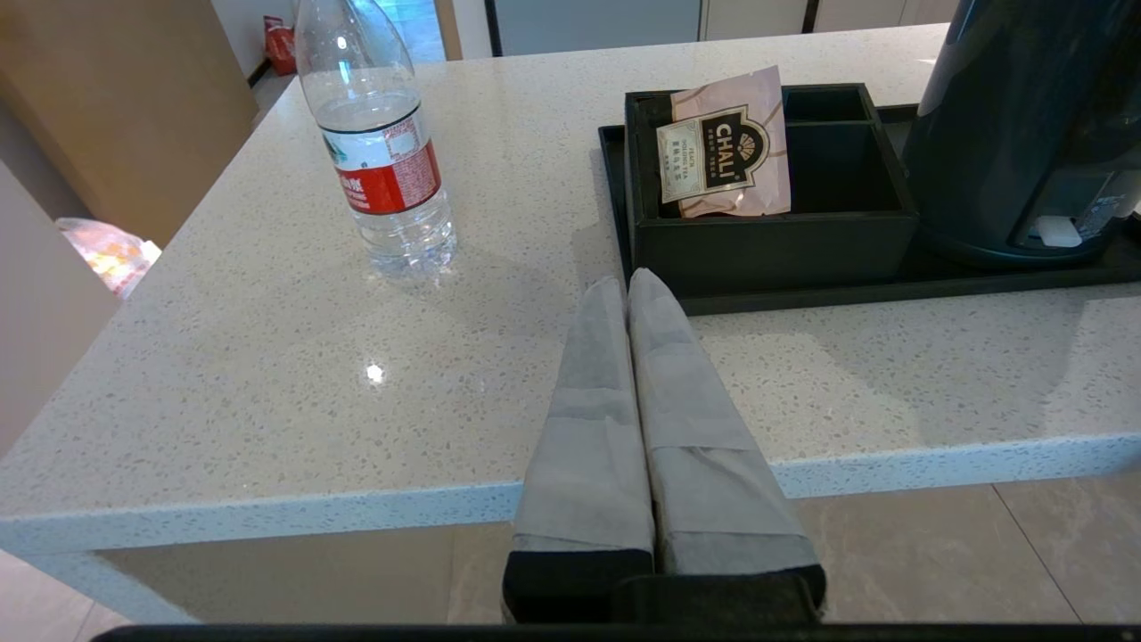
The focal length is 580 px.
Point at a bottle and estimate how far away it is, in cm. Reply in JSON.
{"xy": [382, 152], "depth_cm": 33.8}
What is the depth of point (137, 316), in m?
0.406
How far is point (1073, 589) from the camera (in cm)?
110.0
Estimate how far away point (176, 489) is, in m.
0.309
